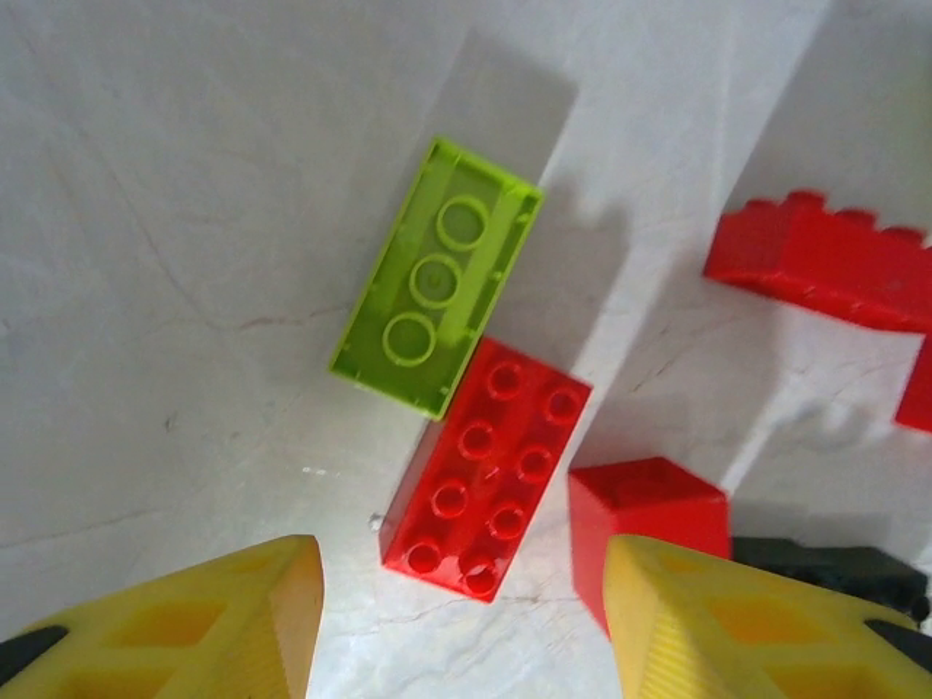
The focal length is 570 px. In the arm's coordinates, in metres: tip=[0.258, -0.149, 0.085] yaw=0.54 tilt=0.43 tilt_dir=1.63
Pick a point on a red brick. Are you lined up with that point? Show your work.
Red brick: pixel (488, 466)
Spot straight below the gripper: (420, 480)
Error right in the image ≈ 0.017 m
Error up in the image ≈ 0.003 m
Image right, in the arm's axes = (cos(yaw), sin(yaw)) = (cos(0.54), sin(0.54)) = (0.858, 0.514)
Image up, in the arm's axes = (-sin(yaw), cos(yaw)) = (-0.514, 0.858)
Move = error right * image right + error up * image up = 0.017 * (0.858, 0.514) + 0.003 * (-0.514, 0.858) = (0.013, 0.011) m
Goal = tip + move = (0.258, -0.149) + (0.013, 0.011) = (0.271, -0.138) m
Distance to move = sqrt(0.013^2 + 0.011^2) = 0.017 m
Lined up (within 0.02 m)? 0.017 < 0.02, so yes
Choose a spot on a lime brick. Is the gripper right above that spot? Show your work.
Lime brick: pixel (437, 277)
Spot straight below the gripper: (420, 480)
Error right in the image ≈ 0.005 m
Error up in the image ≈ 0.049 m
Image right, in the arm's axes = (cos(yaw), sin(yaw)) = (cos(0.54), sin(0.54)) = (0.858, 0.514)
Image up, in the arm's axes = (-sin(yaw), cos(yaw)) = (-0.514, 0.858)
Move = error right * image right + error up * image up = 0.005 * (0.858, 0.514) + 0.049 * (-0.514, 0.858) = (-0.021, 0.045) m
Goal = tip + move = (0.258, -0.149) + (-0.021, 0.045) = (0.237, -0.104) m
Distance to move = sqrt((-0.021)^2 + 0.045^2) = 0.050 m
Lined up (within 0.02 m)? 0.050 >= 0.02, so no
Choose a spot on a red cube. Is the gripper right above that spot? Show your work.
Red cube: pixel (648, 517)
Spot straight below the gripper: (420, 480)
Error right in the image ≈ 0.054 m
Error up in the image ≈ -0.010 m
Image right, in the arm's axes = (cos(yaw), sin(yaw)) = (cos(0.54), sin(0.54)) = (0.858, 0.514)
Image up, in the arm's axes = (-sin(yaw), cos(yaw)) = (-0.514, 0.858)
Move = error right * image right + error up * image up = 0.054 * (0.858, 0.514) + (-0.010) * (-0.514, 0.858) = (0.051, 0.019) m
Goal = tip + move = (0.258, -0.149) + (0.051, 0.019) = (0.309, -0.130) m
Distance to move = sqrt(0.051^2 + 0.019^2) = 0.054 m
Lined up (within 0.02 m)? 0.054 >= 0.02, so no
